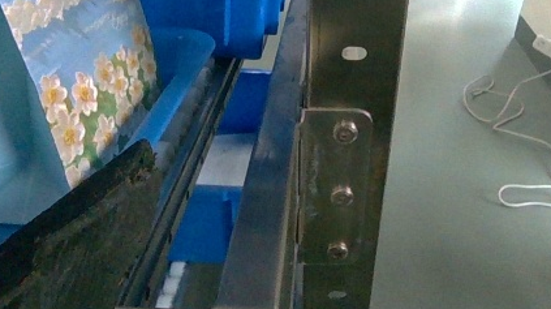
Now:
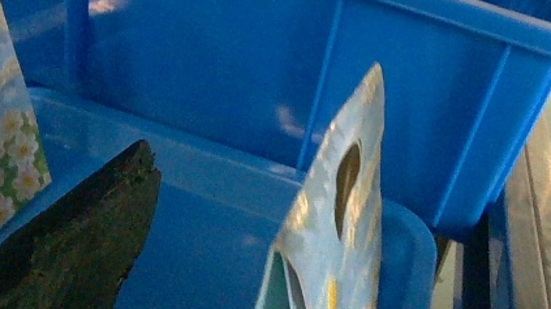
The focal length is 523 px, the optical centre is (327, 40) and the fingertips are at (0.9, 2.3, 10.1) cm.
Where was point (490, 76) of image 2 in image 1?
out of view
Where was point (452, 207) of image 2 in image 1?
[238, 24]
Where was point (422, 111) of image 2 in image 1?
out of view
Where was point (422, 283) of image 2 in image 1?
[198, 60]
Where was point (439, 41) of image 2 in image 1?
out of view
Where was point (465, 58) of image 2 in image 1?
out of view
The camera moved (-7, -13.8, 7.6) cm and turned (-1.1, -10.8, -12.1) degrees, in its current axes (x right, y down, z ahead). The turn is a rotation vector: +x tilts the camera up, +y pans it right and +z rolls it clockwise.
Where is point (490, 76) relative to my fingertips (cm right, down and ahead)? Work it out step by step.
Match in image 1: out of view, so can't triangulate
Depth ≈ 30.1 cm
Right of the camera = (x - centre x) · depth / focal length = (490 - 327) · 30.1 / 523 = 9.4 cm
Down from the camera = (y - centre y) · depth / focal length = (76 - 40) · 30.1 / 523 = 2.1 cm
Offset = (right, down, depth) - fingertips = (9.4, 2.1, 30.1) - (0.9, 2.3, 10.1) = (8.5, -0.2, 20.0) cm
Would the fingertips close on that exact spot? no
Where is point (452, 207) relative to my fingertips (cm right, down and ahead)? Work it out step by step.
Match in image 1: (238, 24)
Lens distortion: small
With the camera's turn undone = (238, 24) rotated by (1.1, 10.8, 12.1) degrees = (343, 6)
Disparity in y = 6 - 207 = -201 px
Pixels from centre = 6 - 40 = -34 px
Depth = (focal length · move down - pixels from centre · move ahead) / disparity = (523 · (-13.8) - (-34) · 7.6) / (-201) = (-7217.4 - (-258.4)) / (-201) = -6959 / (-201) = 34.6 cm
Right of the camera ≈ 8.3 cm
Down from the camera ≈ 11.2 cm
Offset = (right, down, depth) - fingertips = (8.3, 11.2, 34.6) - (0.9, 2.3, 10.1) = (7.4, 8.9, 24.5) cm
Would the fingertips close on that exact spot? no
